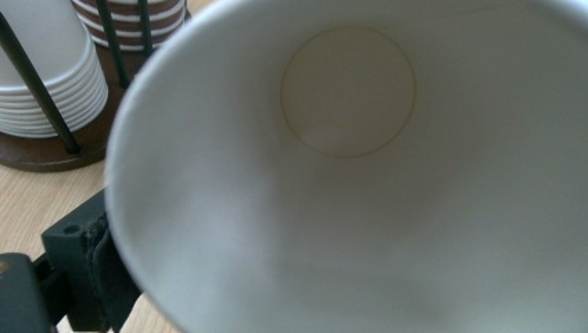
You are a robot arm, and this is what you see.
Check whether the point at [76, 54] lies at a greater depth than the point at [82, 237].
Yes
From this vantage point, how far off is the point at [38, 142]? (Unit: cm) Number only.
19.3
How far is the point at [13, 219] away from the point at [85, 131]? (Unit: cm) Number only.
6.7
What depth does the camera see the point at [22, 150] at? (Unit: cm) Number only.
18.9
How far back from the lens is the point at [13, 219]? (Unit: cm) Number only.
17.9
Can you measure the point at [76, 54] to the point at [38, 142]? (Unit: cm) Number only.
6.6
